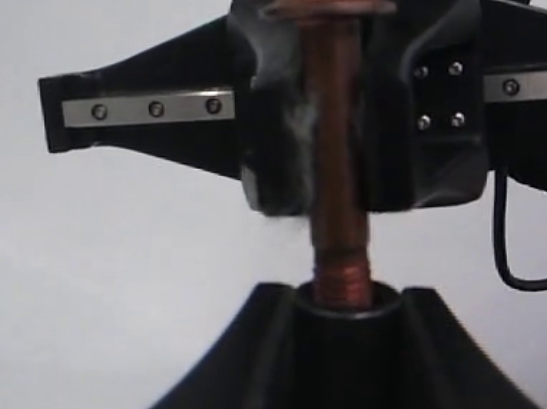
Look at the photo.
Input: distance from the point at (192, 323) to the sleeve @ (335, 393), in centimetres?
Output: ~68.1 centimetres.
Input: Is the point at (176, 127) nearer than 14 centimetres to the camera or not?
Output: No.
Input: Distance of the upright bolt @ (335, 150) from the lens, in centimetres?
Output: ~10.9 centimetres.
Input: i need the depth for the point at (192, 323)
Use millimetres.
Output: ~774 millimetres.
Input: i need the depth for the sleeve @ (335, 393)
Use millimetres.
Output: ~107 millimetres.
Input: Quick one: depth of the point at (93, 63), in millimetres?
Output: ~724 millimetres.
